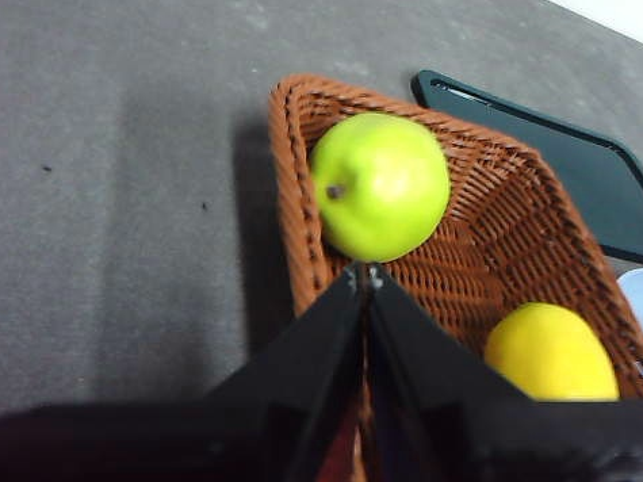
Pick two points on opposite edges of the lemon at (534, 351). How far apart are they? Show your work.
True size ≈ 5.4 cm
Edges: (485, 351), (605, 351)
Size in pixels = 605 − 485 = 120 px
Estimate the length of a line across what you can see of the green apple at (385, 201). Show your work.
True size ≈ 7.2 cm
Edges: (368, 112), (396, 257)
Size in pixels = √((396 − 368)² + (257 − 112)²) = 148 px
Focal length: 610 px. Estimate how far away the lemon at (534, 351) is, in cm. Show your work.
Depth = focal length × true size ÷ size in pixels = 610 × 5.4 ÷ 120 = 27.4 cm
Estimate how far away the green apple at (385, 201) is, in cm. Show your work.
Depth = focal length × true size ÷ size in pixels = 610 × 7.2 ÷ 148 = 29.7 cm
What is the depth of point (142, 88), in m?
0.35
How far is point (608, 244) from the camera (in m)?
0.48
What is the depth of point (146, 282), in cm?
26.9
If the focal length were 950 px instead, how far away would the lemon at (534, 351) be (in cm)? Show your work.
Depth = focal length × true size ÷ size in pixels = 950 × 5.4 ÷ 120 = 42.8 cm
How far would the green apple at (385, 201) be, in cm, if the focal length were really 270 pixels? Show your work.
Depth = focal length × true size ÷ size in pixels = 270 × 7.2 ÷ 148 = 13.1 cm
